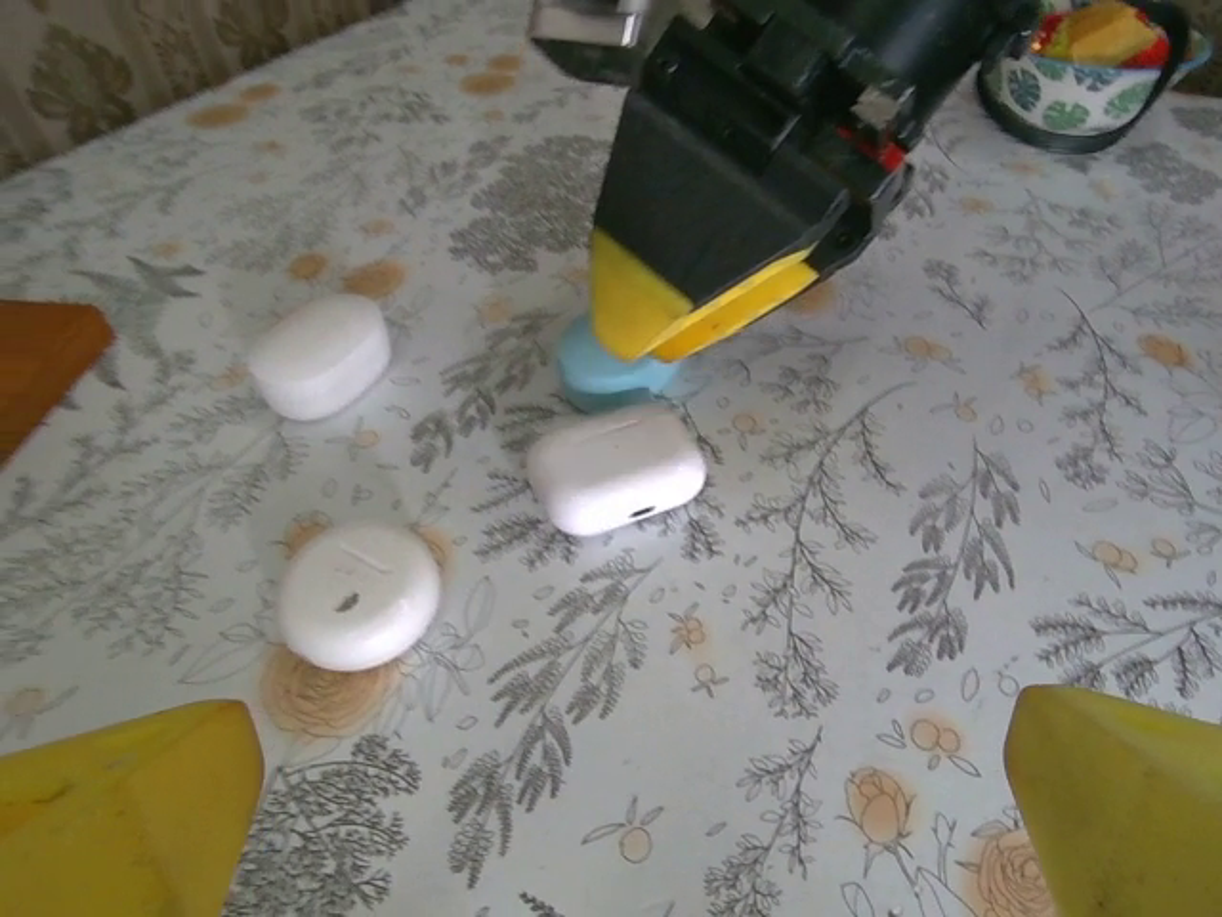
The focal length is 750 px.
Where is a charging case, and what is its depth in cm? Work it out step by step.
Pixel: (604, 472)
Endpoints: (537, 495), (694, 441)
Span in the image = √((694 − 537)² + (495 − 441)²) = 166 px
True span ≈ 5.8 cm
Depth = focal length × true span ÷ span in the image = 750 × 5.8 ÷ 166 = 26.2 cm
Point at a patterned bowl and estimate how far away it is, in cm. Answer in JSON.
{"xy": [1072, 100], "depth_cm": 41.4}
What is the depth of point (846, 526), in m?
0.260
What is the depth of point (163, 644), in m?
0.231
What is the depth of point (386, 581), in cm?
22.2
